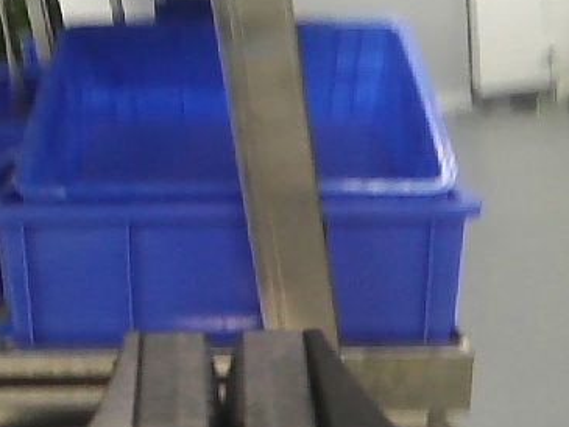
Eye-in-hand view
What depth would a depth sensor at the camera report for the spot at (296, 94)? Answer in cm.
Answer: 59.0 cm or so.
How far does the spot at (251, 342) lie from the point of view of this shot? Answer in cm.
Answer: Somewhere near 11.5 cm.
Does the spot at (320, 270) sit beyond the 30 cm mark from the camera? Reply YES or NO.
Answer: YES
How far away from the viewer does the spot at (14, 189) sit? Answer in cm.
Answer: Approximately 73.6 cm.
